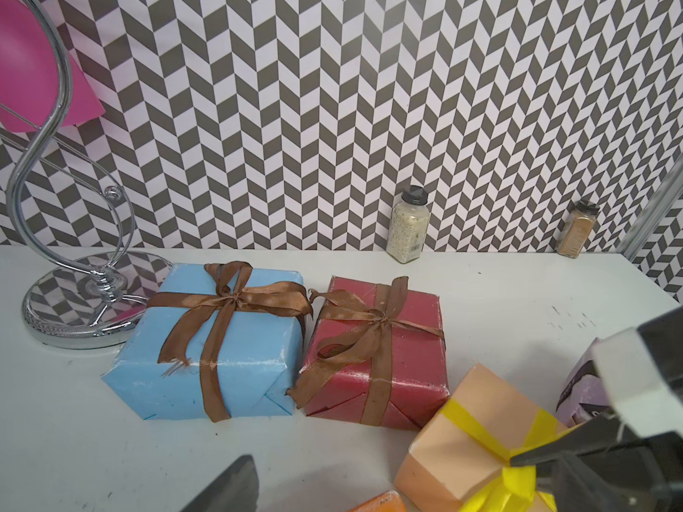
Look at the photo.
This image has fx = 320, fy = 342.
**In this image, how far are the gripper's fingertips from the dark red paper-wrapped box at <419, 394>?**
20.9 centimeters

**How far forward along the gripper's pointing direction does the tied brown bow at <281, 299> sit relative to the gripper's fingertips?**
21.8 centimeters

**Right or left: which way to slide the gripper toward the tied brown bow at <281, 299>?**
Left

